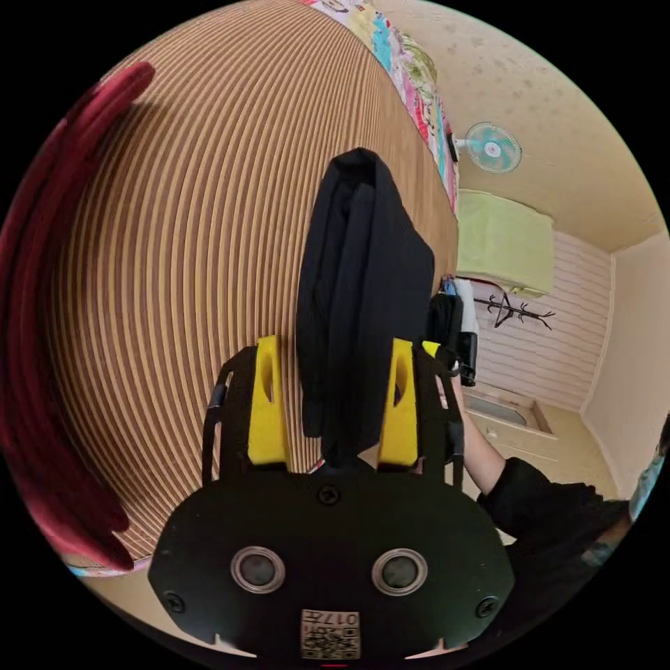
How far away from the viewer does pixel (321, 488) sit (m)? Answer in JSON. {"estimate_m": 0.047}
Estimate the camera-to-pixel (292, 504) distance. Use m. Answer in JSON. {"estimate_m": 0.042}
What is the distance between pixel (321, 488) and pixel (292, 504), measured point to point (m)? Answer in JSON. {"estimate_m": 0.010}
